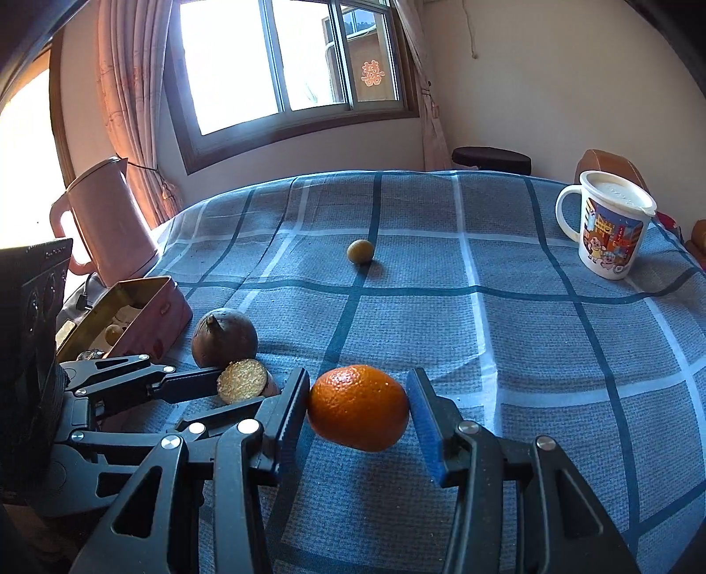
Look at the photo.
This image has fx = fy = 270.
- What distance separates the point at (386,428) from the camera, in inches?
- 3.9 inches
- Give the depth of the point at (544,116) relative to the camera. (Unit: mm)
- 1334 millimetres
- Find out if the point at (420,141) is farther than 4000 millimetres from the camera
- no
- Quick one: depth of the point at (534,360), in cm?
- 15.3 centimetres
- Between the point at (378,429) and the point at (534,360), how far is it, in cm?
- 12.6 centimetres
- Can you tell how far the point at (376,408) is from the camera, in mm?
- 99 millimetres
